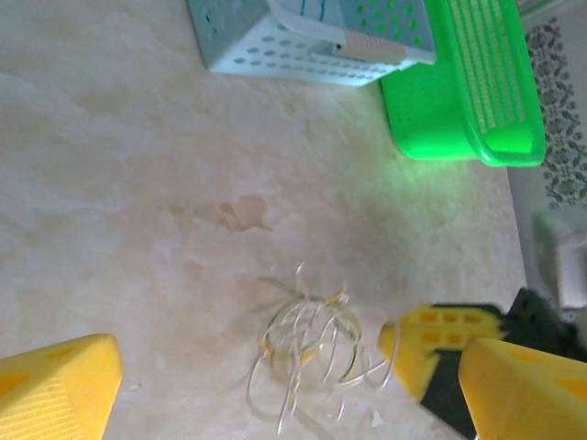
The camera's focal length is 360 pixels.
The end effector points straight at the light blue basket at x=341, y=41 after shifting 1.3 inches to the right and 3.0 inches up.
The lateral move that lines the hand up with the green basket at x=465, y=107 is 6.0 inches to the right.
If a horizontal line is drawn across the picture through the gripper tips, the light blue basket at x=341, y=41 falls above it.
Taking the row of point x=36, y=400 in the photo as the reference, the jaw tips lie above it.
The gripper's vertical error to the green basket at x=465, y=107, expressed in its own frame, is 1.0 inches up.
